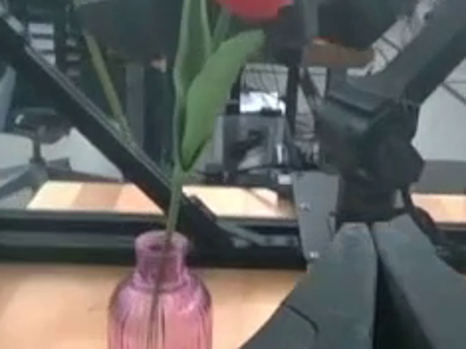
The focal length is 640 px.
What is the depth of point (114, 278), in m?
0.557
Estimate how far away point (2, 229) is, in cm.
58.8
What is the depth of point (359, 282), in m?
0.081
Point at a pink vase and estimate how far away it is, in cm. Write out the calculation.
Pixel: (157, 330)
Opposite edges: (110, 307), (211, 307)
Span in pixels = 211 - 110 = 101 px
True span ≈ 5.8 cm
Depth = focal length × true span / span in pixels = 640 × 5.8 / 101 = 36.8 cm
